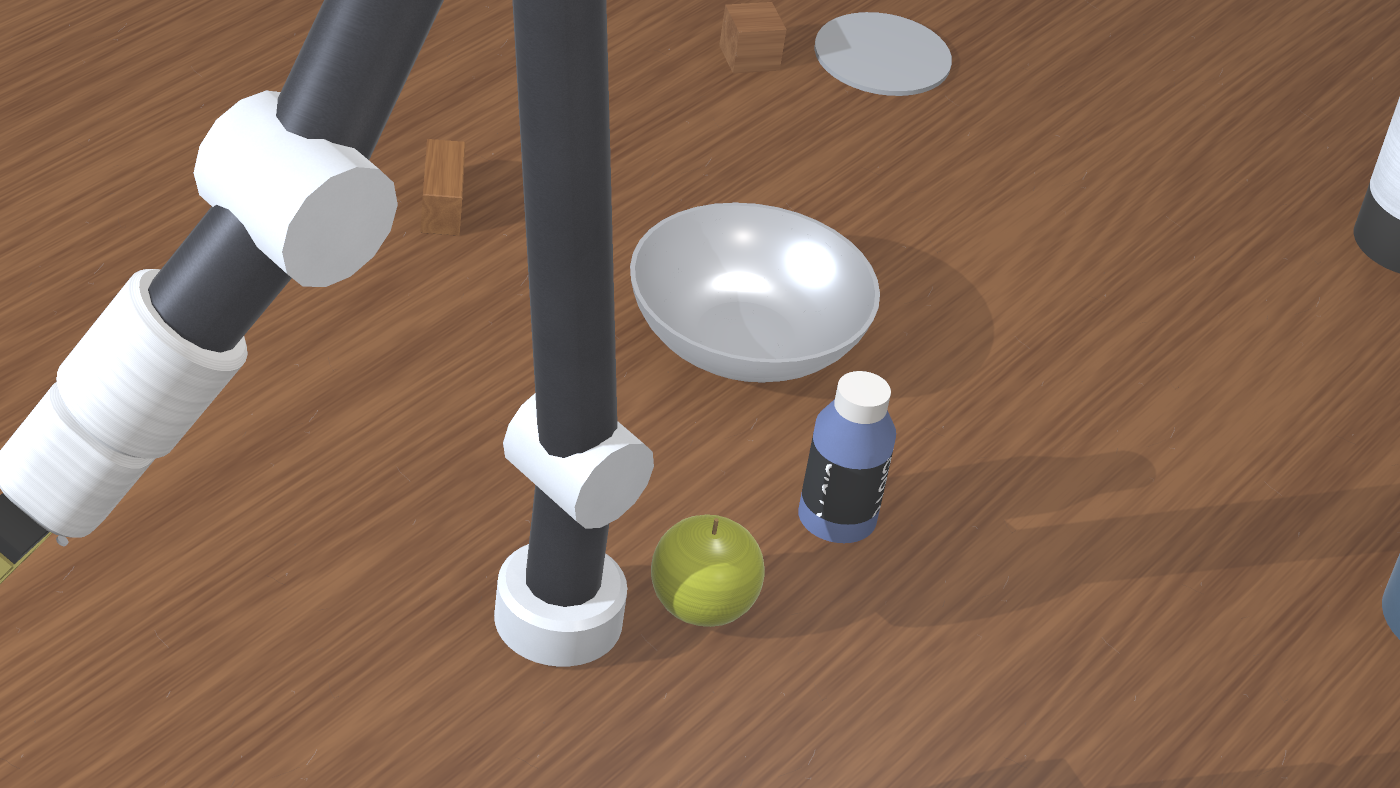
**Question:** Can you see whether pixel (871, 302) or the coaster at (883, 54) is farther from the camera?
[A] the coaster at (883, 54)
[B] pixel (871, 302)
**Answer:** [A] the coaster at (883, 54)

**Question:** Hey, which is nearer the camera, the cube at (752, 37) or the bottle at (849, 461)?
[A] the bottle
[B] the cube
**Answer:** [A] the bottle

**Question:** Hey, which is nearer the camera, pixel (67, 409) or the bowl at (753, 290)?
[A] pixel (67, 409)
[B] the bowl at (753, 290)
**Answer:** [A] pixel (67, 409)

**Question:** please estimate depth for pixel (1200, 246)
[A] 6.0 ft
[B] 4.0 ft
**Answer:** [A] 6.0 ft

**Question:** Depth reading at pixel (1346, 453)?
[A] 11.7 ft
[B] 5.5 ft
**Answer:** [B] 5.5 ft

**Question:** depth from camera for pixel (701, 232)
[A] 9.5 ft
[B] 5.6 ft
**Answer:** [B] 5.6 ft

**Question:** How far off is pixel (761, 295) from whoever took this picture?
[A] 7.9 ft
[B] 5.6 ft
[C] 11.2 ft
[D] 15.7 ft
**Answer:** [B] 5.6 ft

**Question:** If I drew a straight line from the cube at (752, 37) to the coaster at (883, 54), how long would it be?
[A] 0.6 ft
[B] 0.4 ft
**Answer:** [B] 0.4 ft

